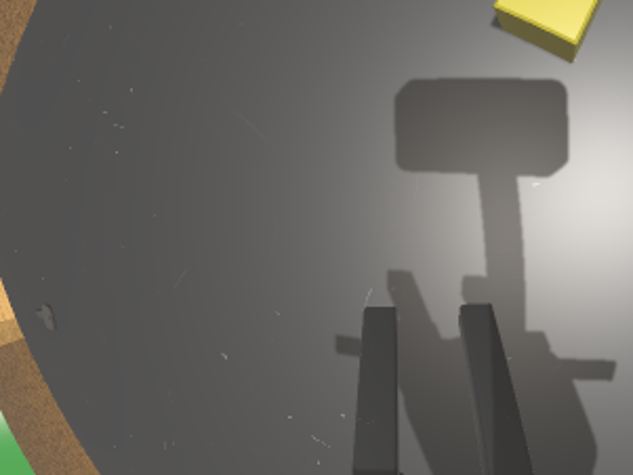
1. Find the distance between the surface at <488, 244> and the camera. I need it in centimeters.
17 cm
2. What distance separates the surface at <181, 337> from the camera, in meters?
0.27 m
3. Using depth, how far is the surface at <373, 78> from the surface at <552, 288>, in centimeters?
12 cm
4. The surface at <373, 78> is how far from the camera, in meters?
0.18 m
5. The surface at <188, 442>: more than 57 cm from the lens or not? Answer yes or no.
no
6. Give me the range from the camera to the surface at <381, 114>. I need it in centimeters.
18 cm
